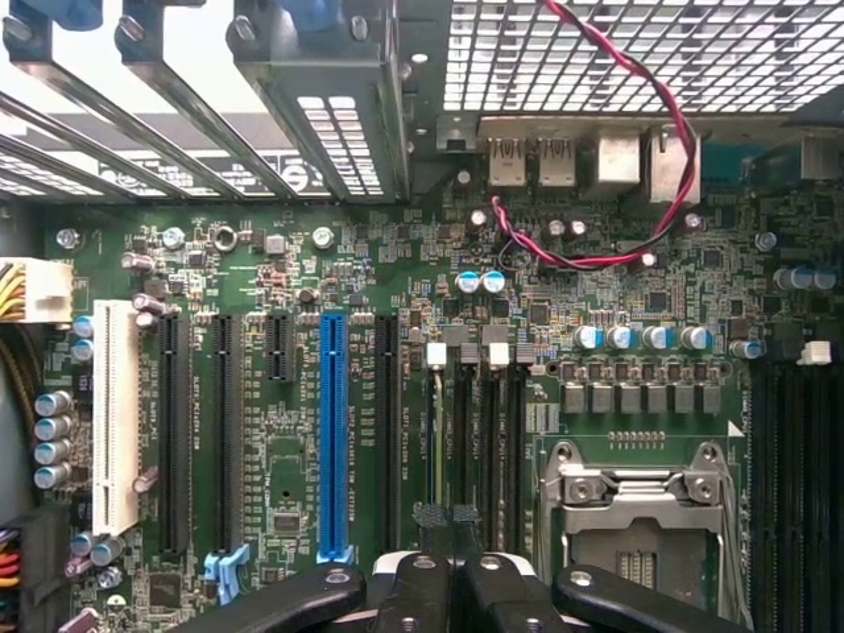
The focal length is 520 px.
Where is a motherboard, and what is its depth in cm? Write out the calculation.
Position in the image: (335, 379)
Endpoints: (76, 405), (749, 391)
Apparent size = √((749 − 76)² + (405 − 391)²) = 673 px
Real size ≈ 26.6 cm
Distance = focal length × real size ÷ apparent size = 520 × 26.6 ÷ 673 = 20.6 cm
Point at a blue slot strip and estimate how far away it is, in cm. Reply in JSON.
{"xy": [335, 547], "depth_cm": 19.6}
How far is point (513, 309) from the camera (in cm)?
20.3
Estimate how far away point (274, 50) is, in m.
0.093
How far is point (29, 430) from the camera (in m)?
0.202
